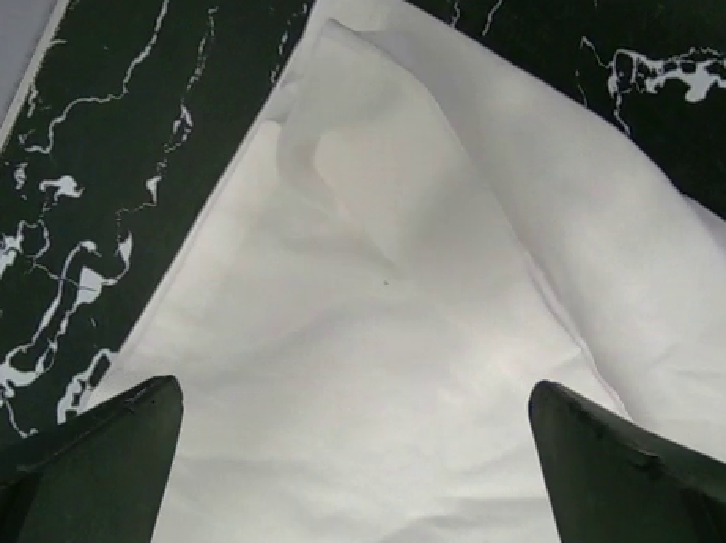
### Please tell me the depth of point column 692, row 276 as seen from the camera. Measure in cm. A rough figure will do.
23 cm.

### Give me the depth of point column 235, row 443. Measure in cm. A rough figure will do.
29 cm.

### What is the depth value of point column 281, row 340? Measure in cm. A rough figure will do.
28 cm.

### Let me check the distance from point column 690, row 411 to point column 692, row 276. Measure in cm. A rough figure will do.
5 cm.

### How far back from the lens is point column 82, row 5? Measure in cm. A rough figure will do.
28 cm.

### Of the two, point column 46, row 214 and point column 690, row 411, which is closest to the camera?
Point column 690, row 411.

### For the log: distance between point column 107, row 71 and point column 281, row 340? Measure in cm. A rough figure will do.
14 cm.

